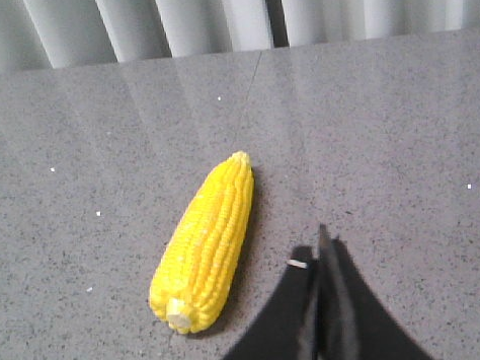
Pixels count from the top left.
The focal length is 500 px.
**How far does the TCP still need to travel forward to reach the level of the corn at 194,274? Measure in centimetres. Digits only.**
17.8

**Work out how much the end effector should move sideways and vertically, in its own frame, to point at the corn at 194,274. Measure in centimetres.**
8.1 to the left, 12.2 down

